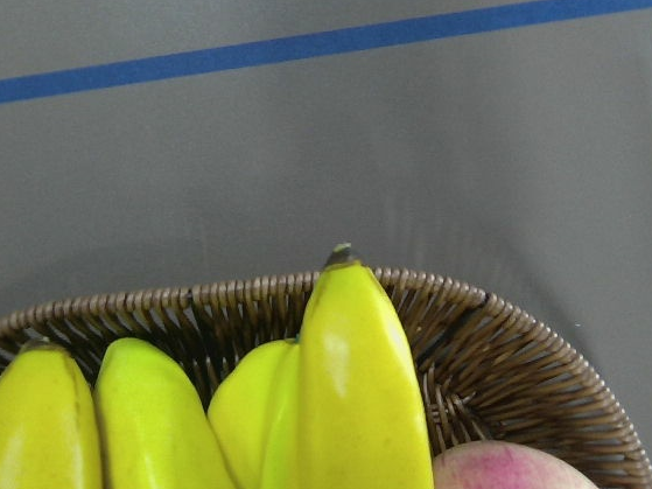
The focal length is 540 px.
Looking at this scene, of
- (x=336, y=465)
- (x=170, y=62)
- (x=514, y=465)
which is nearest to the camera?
(x=336, y=465)

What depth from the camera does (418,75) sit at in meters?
0.238

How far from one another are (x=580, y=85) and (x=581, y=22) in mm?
28

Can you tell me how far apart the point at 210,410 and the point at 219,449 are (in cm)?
1.5

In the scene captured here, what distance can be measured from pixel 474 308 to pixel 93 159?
0.172 m

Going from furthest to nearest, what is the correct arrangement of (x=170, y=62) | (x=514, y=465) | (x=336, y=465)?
1. (x=170, y=62)
2. (x=514, y=465)
3. (x=336, y=465)

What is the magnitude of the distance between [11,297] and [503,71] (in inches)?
9.46

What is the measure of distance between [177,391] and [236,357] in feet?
0.149

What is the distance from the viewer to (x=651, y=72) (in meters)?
0.242

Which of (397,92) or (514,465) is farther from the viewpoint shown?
(397,92)

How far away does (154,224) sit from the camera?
237mm

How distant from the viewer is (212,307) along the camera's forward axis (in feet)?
0.649

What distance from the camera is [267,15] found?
9.21 inches

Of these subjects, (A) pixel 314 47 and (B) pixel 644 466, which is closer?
(B) pixel 644 466

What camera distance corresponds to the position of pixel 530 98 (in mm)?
240

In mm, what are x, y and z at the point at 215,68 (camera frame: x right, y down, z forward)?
(-49, -78, 235)

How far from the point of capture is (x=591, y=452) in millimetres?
214

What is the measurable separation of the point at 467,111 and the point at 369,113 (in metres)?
0.044

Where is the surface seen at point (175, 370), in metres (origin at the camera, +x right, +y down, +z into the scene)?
(-0.054, 0.045, 0.193)

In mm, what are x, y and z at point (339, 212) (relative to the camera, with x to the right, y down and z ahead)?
(6, -14, 240)

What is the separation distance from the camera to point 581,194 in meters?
0.243

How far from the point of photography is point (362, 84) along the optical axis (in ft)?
0.778

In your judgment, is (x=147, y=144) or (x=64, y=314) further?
(x=147, y=144)
